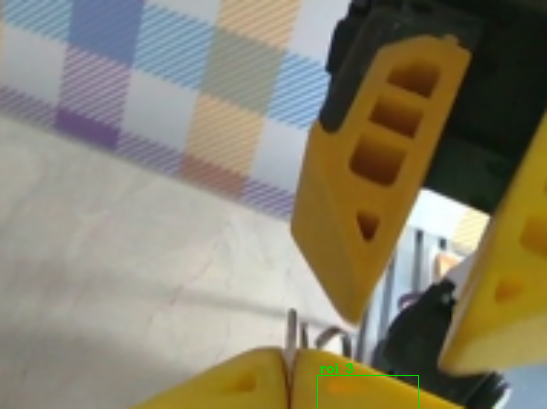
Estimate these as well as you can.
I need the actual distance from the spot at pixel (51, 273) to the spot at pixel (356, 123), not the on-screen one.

0.520m

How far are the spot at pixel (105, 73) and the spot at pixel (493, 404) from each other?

0.590m

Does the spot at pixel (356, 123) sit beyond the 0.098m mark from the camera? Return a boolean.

True

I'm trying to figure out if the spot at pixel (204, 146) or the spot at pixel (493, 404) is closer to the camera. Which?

The spot at pixel (493, 404)

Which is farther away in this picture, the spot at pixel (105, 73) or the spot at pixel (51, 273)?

The spot at pixel (105, 73)

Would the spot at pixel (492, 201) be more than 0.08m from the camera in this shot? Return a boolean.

True

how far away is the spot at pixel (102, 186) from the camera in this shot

0.728m

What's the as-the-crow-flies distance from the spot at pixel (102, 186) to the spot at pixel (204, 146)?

0.159m

